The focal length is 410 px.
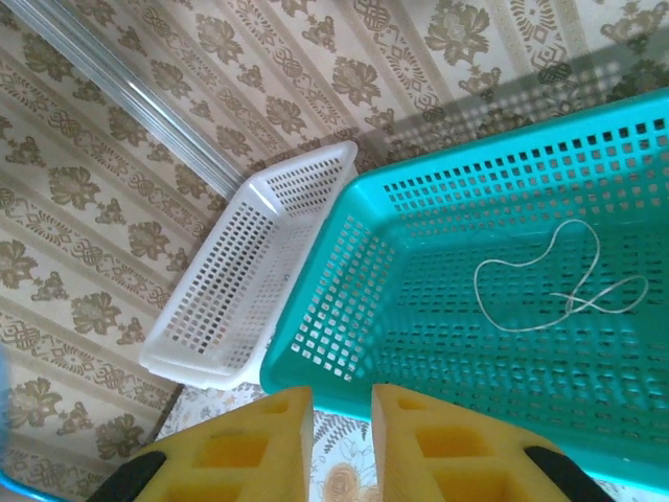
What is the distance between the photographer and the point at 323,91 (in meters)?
0.551

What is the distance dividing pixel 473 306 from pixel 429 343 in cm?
5.6

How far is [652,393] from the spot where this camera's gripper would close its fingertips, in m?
0.280

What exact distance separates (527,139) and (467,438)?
13.10 inches

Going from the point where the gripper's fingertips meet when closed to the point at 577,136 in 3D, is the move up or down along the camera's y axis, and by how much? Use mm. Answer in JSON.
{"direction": "up", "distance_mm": 127}

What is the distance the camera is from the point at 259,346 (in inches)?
15.48

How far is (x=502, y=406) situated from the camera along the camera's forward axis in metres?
0.322

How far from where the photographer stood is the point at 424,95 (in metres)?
0.498

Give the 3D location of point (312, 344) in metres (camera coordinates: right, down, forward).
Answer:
(-0.025, 0.093, 0.404)

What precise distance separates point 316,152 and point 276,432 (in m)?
0.550

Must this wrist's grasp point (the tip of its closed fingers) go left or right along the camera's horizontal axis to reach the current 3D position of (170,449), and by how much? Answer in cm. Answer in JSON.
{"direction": "left", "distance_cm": 2.8}

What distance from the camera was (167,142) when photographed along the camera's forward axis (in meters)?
0.716

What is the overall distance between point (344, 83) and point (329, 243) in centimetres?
22.6

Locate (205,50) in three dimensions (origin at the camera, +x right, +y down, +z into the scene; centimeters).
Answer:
(-18.4, -27.9, 56.5)

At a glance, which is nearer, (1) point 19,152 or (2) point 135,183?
(1) point 19,152

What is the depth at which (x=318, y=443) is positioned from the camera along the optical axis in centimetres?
41.4

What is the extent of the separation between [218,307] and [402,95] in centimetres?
40.8

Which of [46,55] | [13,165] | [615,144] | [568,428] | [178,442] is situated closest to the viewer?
[178,442]

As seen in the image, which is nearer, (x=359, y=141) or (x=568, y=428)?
(x=568, y=428)

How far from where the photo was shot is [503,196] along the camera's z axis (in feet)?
1.297

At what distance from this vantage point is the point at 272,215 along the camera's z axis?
71.6cm

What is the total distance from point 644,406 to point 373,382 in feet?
0.737

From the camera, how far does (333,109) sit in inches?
22.38

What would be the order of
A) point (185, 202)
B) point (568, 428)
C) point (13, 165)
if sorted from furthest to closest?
point (185, 202) → point (13, 165) → point (568, 428)

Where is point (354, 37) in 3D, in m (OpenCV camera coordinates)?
(0.020, -0.246, 0.468)

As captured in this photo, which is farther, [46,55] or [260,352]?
[46,55]

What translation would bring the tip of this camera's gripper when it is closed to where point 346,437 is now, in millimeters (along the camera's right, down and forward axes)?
(8, 148, 305)
